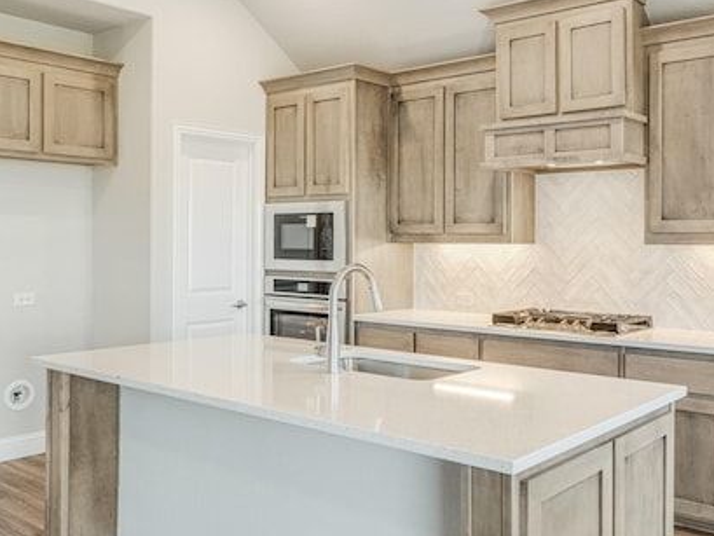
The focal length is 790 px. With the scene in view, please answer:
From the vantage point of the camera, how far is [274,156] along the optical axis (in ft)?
18.3

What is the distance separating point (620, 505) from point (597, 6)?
110 inches

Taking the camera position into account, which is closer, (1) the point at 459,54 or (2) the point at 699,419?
(2) the point at 699,419

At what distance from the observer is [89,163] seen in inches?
205

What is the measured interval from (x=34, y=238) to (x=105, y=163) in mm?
664

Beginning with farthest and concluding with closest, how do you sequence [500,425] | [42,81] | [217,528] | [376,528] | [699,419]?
[42,81]
[699,419]
[217,528]
[376,528]
[500,425]

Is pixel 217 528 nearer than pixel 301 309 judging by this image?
Yes

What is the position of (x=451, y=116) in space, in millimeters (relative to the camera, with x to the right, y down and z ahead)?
(599, -962, 5000)

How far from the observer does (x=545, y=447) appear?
1784mm

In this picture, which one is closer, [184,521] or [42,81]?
[184,521]

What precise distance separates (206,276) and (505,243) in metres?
2.00

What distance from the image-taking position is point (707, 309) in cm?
419

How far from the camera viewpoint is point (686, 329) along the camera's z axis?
426 centimetres

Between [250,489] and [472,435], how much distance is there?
1138 mm

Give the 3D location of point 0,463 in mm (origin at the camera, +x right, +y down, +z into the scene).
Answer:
(-2211, 1217, 4978)

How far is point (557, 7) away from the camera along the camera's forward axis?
164 inches

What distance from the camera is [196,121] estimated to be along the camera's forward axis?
522 centimetres

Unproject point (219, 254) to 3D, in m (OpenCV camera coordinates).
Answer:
(-0.94, -0.09, 5.43)

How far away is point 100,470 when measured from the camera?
3.25 m

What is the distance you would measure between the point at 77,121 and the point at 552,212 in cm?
304

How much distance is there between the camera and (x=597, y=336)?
13.0 ft

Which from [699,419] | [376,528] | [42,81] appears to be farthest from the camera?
[42,81]

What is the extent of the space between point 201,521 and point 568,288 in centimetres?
273
